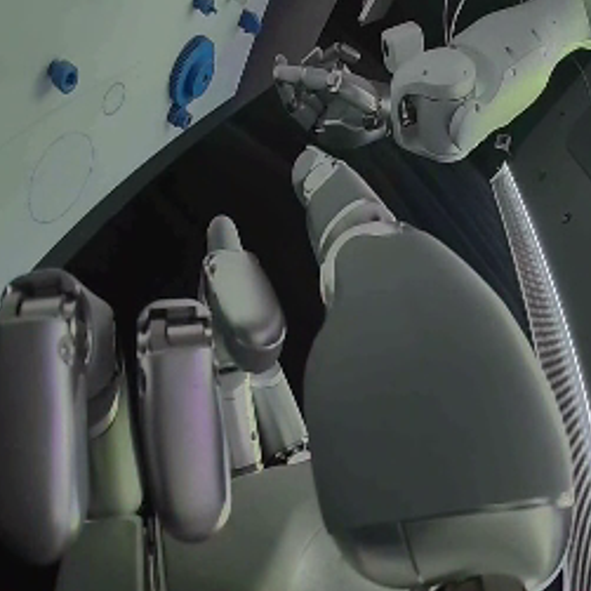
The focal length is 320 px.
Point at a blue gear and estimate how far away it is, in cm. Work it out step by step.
Location: (194, 67)
Opposite edges: (169, 117), (208, 40)
Size in the image = sqrt((208 - 169)^2 + (117 - 40)^2) = 86 px
Physical size ≈ 7.3 cm
Distance from the camera = focal length * physical size / size in the image = 320 * 7.3 / 86 = 27.2 cm
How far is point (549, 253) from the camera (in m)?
1.646
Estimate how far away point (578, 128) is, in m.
1.828
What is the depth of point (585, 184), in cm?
158.2
